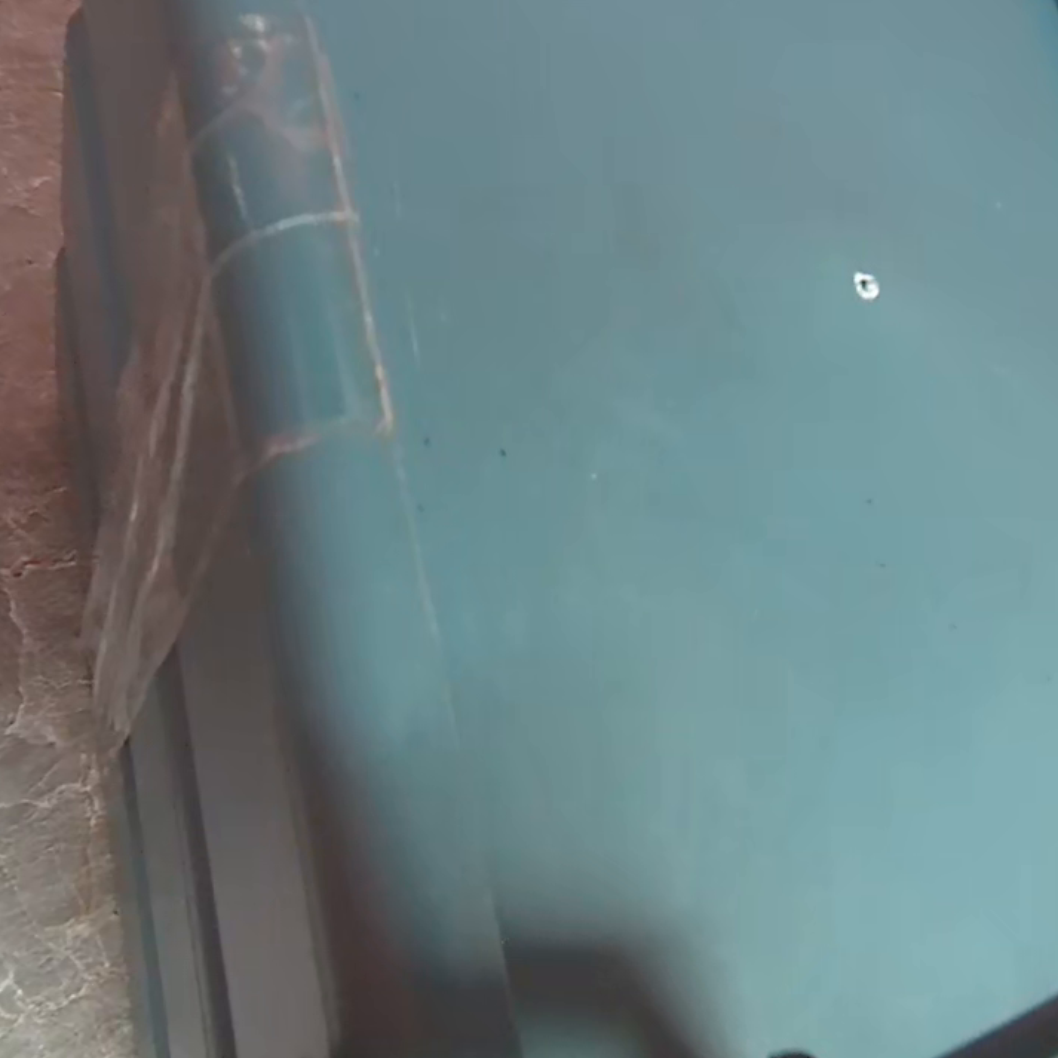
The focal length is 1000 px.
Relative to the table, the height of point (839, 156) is 9 inches.
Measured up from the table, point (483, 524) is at 9 inches.
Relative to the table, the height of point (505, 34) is 9 inches.
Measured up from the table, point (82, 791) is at 0 inches.
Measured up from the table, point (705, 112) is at 9 inches.
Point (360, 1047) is 9 inches above the table.
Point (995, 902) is 9 inches above the table.
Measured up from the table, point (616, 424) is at 9 inches.
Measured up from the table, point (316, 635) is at 9 inches.
